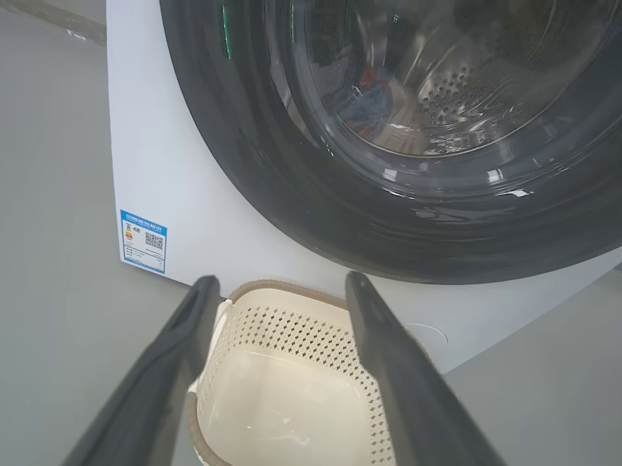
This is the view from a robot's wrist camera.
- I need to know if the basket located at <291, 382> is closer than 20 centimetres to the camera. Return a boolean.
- False
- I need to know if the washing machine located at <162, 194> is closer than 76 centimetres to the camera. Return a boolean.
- True
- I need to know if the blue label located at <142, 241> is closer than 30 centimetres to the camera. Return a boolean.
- False
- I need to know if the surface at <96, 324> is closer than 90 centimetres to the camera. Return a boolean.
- True
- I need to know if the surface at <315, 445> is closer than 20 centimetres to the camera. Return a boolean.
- False
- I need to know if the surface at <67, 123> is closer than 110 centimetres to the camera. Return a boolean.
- True
